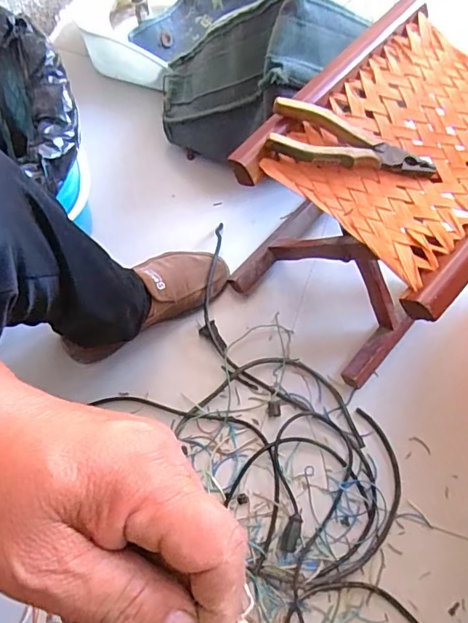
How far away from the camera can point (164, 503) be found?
0.165m

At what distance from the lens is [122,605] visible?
6.41 inches

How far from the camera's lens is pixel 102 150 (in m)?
0.863

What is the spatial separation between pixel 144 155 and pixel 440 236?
1.817ft

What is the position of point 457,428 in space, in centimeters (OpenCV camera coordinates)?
(32.0, 16.8, 69.1)

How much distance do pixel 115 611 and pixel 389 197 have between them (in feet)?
1.429

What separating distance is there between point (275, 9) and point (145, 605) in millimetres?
655

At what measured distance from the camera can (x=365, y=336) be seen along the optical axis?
28.31 inches

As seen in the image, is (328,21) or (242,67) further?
(242,67)

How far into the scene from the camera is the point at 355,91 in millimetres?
523

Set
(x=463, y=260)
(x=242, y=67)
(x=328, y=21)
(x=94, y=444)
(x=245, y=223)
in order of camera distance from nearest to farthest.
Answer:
(x=94, y=444) → (x=463, y=260) → (x=328, y=21) → (x=242, y=67) → (x=245, y=223)

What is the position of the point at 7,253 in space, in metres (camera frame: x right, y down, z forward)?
(-0.162, -0.042, 0.356)

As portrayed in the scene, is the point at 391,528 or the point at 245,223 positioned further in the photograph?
the point at 245,223

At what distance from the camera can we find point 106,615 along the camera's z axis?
0.530ft

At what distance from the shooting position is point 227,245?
0.820 m

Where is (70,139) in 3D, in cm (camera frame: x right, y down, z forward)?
(-18.3, -19.3, 56.0)

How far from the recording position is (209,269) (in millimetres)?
724

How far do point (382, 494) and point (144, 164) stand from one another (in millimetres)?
637

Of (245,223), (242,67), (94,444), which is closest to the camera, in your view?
(94,444)

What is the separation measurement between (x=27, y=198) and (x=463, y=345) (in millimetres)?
646

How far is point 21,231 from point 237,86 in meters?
0.464

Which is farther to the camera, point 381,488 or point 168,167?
point 168,167

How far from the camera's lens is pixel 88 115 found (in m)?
0.884
